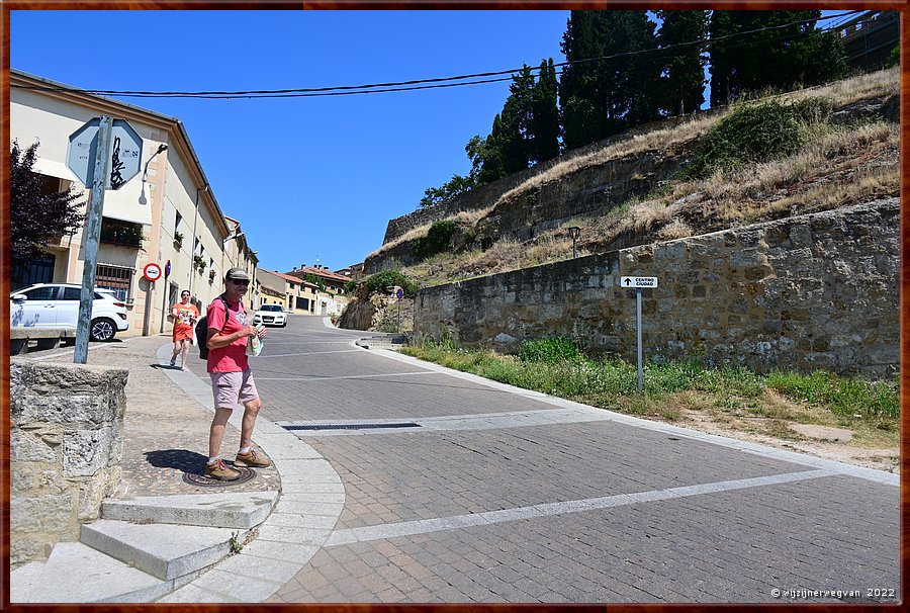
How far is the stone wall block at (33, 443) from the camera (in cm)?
309.8
